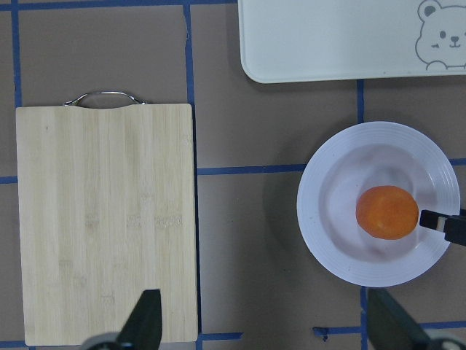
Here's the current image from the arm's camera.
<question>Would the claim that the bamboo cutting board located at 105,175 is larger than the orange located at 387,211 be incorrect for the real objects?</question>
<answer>no</answer>
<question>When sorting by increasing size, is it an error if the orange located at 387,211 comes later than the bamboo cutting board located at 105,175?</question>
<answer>yes</answer>
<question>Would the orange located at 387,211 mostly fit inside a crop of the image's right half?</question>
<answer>yes</answer>
